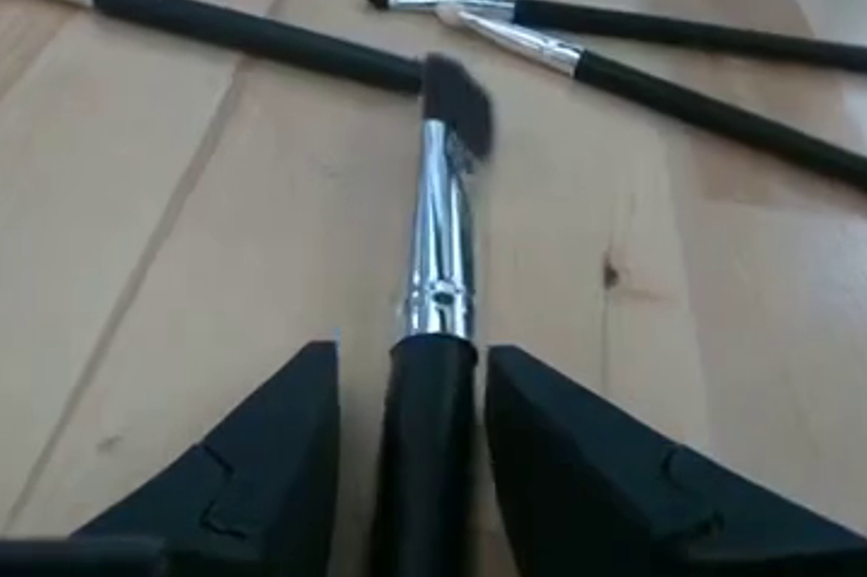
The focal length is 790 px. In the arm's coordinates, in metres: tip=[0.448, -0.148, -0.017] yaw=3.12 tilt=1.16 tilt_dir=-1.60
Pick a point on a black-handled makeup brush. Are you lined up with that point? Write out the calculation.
Black-handled makeup brush: at (435, 266)
Going straight down, the gripper lands at: (418, 386)
Offset right in the picture ≈ 0.005 m
Offset up in the picture ≈ 0.022 m
Picture right, in the arm's axes = (cos(yaw), sin(yaw)) = (cos(3.12), sin(3.12)) = (-1.000, 0.022)
Picture up, in the arm's axes = (-sin(yaw), cos(yaw)) = (-0.022, -1.000)
Move = offset right * picture right + offset up * picture up = 0.005 * (-1.000, 0.022) + 0.022 * (-0.022, -1.000) = (-0.005, -0.022) m
Target = tip + move = (0.448, -0.148) + (-0.005, -0.022) = (0.443, -0.170) m
Distance to move = sqrt((-0.005)^2 + (-0.022)^2) = 0.023 m
Lined up (within 0.02 m)? 0.023 >= 0.02, so no
